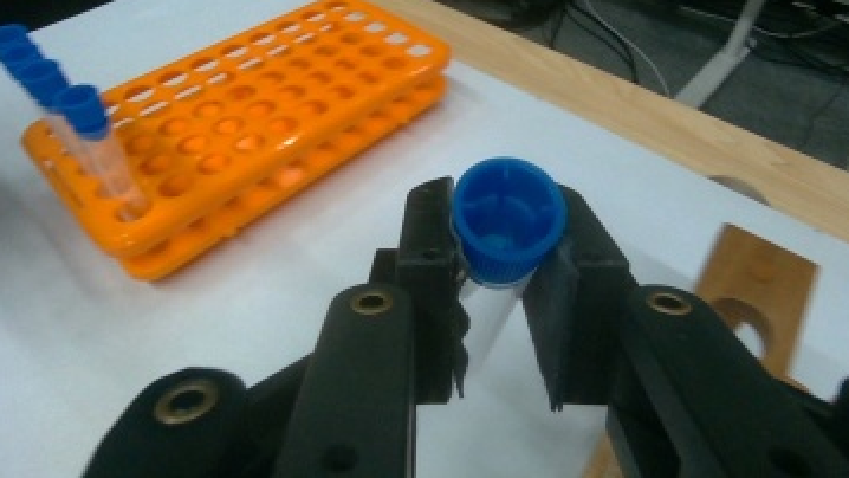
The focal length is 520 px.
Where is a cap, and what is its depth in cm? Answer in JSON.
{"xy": [495, 268], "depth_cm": 8.6}
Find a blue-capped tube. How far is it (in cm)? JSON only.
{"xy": [507, 223], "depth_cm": 9.5}
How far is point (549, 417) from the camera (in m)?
0.235
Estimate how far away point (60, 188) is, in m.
0.266
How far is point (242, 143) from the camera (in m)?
0.293
